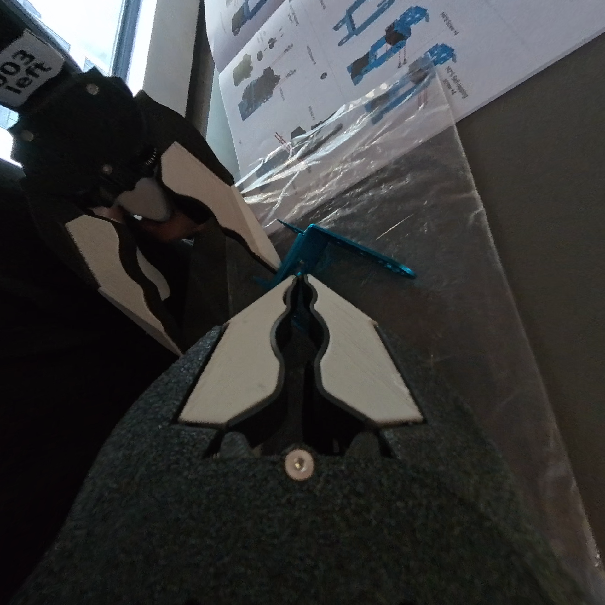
- How far from the camera would you say the surface at <332, 411> is?
[a] 19 centimetres
[b] 4 centimetres
[c] 11 centimetres
[d] 7 centimetres
- d
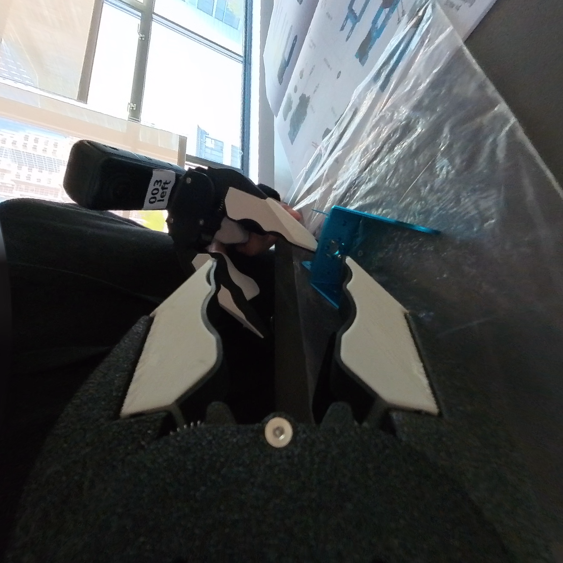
- How far from the camera would you say the surface at <113, 490> is?
[a] 3 centimetres
[b] 4 centimetres
- b
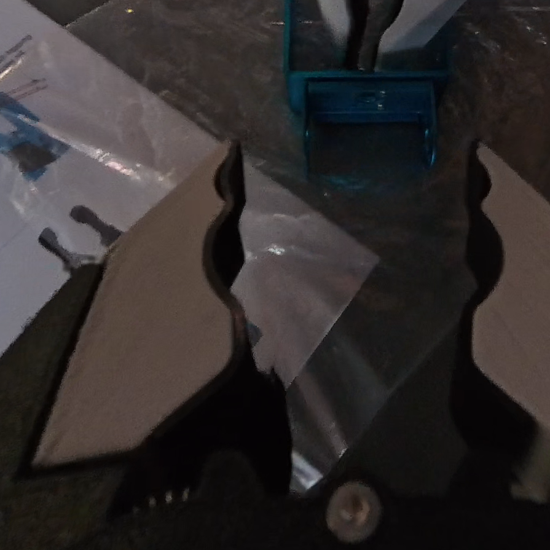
- How far from the camera would you say the surface at <423, 437> is?
[a] 34 centimetres
[b] 15 centimetres
- b
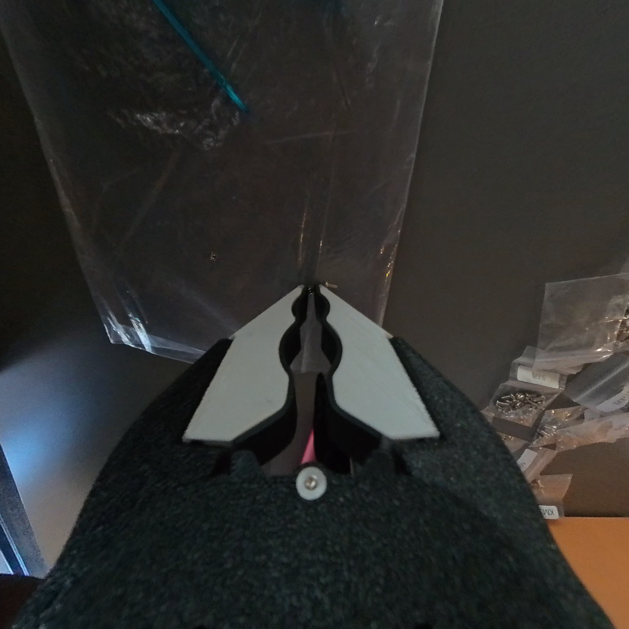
- How far from the camera would you say the surface at <192, 14> is?
[a] 11 centimetres
[b] 38 centimetres
[c] 20 centimetres
- a
